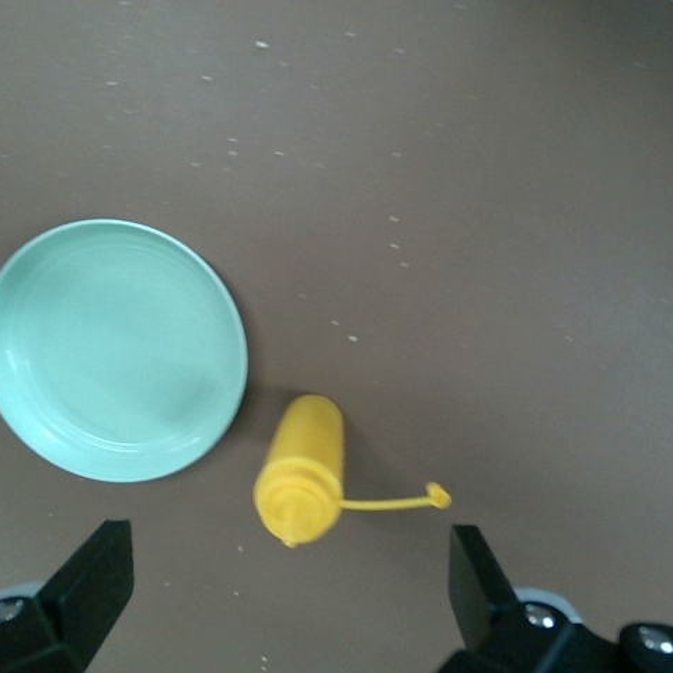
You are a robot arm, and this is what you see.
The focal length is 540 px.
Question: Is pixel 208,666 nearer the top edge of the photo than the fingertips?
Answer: no

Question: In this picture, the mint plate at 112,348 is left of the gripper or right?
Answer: left

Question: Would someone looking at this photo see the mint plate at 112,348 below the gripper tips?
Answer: no

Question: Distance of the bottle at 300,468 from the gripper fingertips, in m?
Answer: approximately 0.13 m

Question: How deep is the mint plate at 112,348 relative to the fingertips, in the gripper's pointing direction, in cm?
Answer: approximately 26 cm

